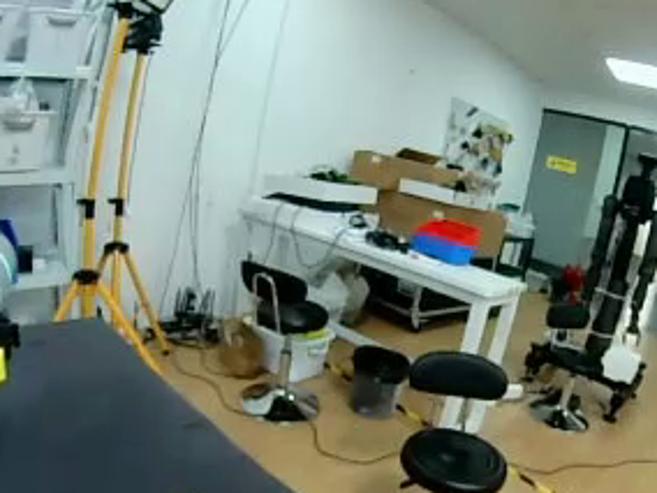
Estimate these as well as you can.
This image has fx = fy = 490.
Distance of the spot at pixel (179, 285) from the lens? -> Roughly 8.7 ft from the viewpoint.
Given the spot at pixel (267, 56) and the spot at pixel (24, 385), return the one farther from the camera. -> The spot at pixel (267, 56) is deeper.
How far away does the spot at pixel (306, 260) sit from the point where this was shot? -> I'd estimate 9.7 ft.
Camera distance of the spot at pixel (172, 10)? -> 7.1 ft.
